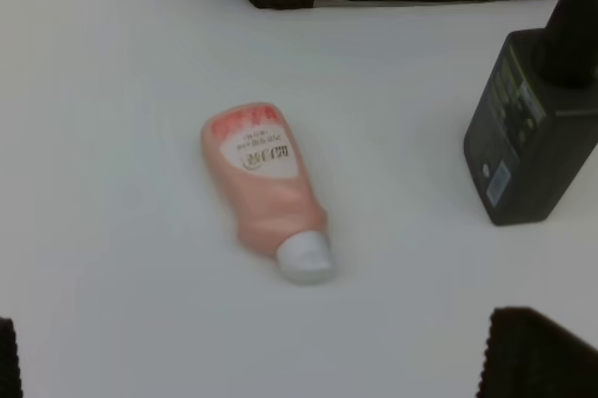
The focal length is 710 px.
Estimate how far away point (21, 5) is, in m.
0.526
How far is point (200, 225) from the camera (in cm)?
42.1
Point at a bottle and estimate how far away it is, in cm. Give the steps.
Location: (253, 157)
Edges: (235, 212), (309, 181)
Span in the image = √((309 − 235)² + (212 − 181)²) = 80 px
Actual span ≈ 4.6 cm
Distance from the camera = focal length × actual span / span in the image = 710 × 4.6 / 80 = 40.8 cm
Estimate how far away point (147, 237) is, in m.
0.415
